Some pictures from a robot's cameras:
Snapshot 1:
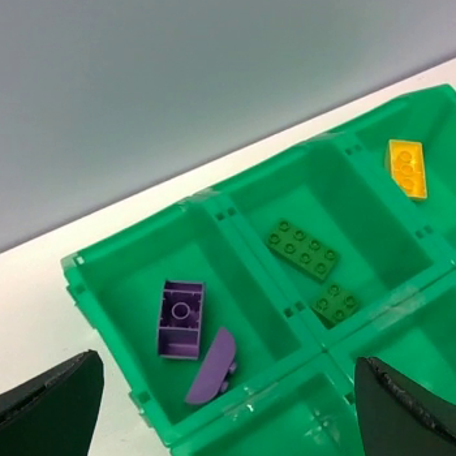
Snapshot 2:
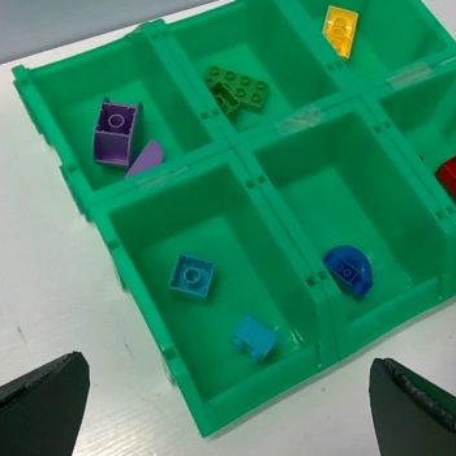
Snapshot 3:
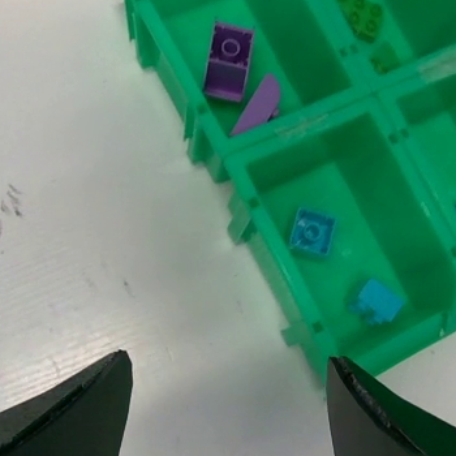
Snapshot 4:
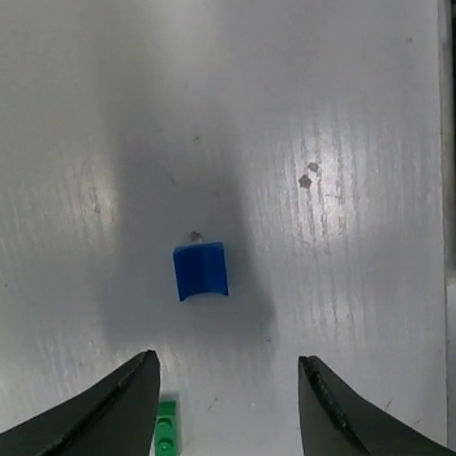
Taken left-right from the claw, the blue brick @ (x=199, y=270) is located 1.0 centimetres to the left.
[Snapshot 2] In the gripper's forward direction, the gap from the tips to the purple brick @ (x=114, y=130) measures 31.0 centimetres.
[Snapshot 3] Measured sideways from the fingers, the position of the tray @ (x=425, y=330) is 13.5 centimetres to the right.
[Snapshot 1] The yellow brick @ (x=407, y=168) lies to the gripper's right.
